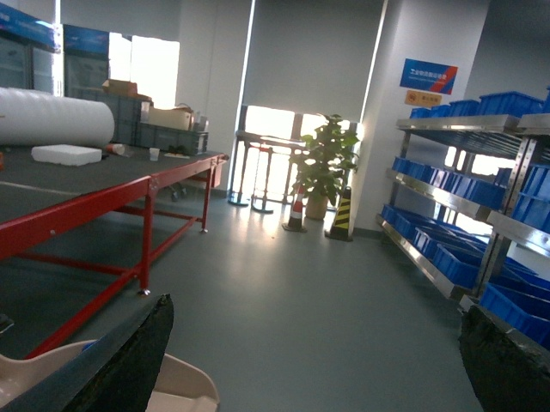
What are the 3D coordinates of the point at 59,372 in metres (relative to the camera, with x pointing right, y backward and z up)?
(-0.044, -0.068, -0.032)

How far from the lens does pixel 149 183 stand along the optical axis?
210.7cm

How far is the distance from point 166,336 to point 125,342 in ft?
0.07

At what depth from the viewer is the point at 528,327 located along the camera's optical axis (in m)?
1.75

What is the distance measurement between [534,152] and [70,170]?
268.0 cm

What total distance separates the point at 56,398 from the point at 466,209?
8.744 ft

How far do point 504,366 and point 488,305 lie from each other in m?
2.35

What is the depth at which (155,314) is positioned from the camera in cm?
8.8

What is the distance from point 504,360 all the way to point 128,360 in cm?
8.5

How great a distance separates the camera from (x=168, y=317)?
9.7cm

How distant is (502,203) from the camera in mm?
2245

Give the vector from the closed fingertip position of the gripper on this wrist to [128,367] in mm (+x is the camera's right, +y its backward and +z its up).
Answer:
(-43, 25, -12)

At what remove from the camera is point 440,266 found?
264.7 centimetres

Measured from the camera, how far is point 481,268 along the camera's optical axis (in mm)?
2331

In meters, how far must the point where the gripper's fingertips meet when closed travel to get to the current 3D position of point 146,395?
0.05

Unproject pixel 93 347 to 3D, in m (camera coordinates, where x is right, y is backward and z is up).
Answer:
(-0.041, -0.075, -0.029)

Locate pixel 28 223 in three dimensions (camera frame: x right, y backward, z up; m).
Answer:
(-0.855, -1.163, -0.036)

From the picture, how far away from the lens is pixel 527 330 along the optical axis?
1758 millimetres

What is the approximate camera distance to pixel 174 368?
1.259 feet
